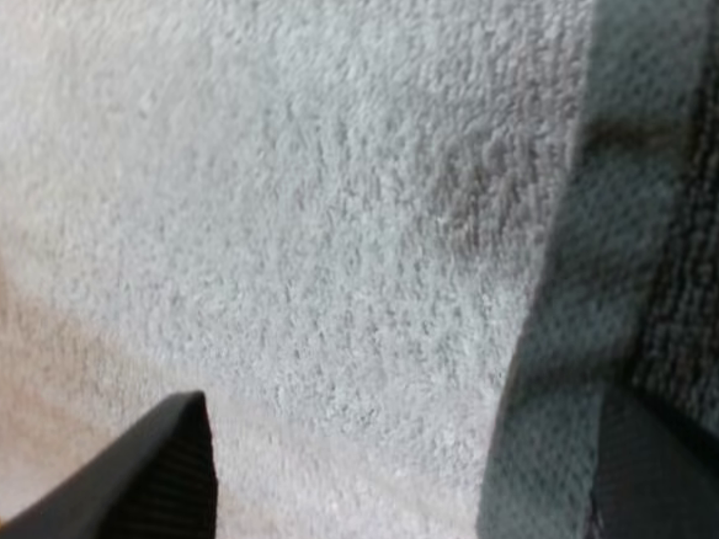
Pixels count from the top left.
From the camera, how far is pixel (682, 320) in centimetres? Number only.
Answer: 14.5
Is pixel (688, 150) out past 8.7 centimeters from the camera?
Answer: yes
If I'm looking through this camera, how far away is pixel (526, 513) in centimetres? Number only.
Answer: 17.4
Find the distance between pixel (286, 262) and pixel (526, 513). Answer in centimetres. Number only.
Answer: 8.6
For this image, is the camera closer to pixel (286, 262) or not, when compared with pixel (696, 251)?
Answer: no
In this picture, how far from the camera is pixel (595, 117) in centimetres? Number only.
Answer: 14.0
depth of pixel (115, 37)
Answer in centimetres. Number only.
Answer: 20.6
